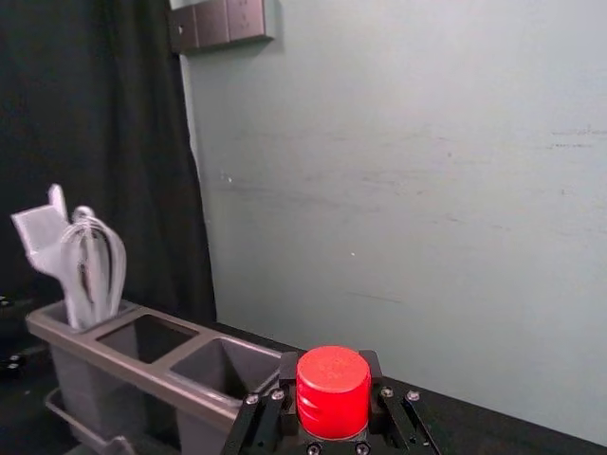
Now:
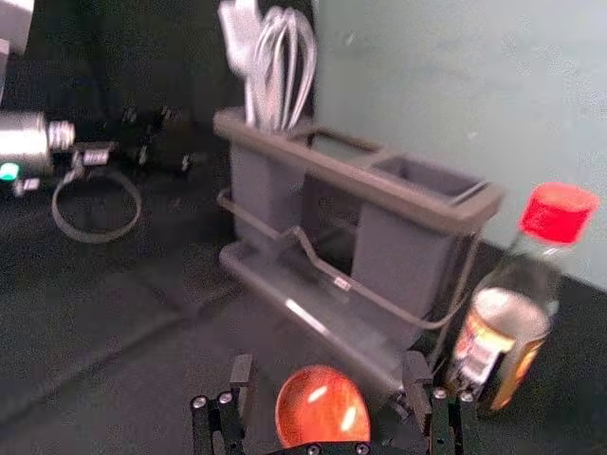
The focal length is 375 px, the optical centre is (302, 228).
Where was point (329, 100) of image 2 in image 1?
[220, 234]
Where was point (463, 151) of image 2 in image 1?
[348, 268]
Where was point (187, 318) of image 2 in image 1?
out of view
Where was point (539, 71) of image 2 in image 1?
[390, 194]
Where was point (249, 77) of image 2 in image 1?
[59, 274]
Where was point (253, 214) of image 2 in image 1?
[84, 417]
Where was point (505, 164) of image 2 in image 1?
[387, 275]
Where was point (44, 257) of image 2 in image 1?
out of view
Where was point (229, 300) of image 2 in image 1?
out of view
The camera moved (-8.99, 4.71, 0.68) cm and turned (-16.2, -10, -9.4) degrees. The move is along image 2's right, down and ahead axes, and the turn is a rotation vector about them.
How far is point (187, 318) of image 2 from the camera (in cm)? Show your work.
Match in image 1: out of view, so can't triangulate
Depth by eye ≈ 33.8 cm
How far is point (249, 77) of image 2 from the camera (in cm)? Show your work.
Match in image 1: (59, 274)
Lens distortion: small
Corrected for the turn = (59, 274) rotated by (16.2, 10, 9.4) degrees = (144, 135)
Parallax in x = 144 - 249 = -105 px
Pixels from centre = 144 - 302 = -158 px
Depth = (focal length * move right - pixels from centre * move ahead) / parallax = (375 * (-8.99) - (-158) * 0.68) / (-105) = (-3371.25 - (-107.44)) / (-105) = -3263.81 / (-105) = 31.1 cm
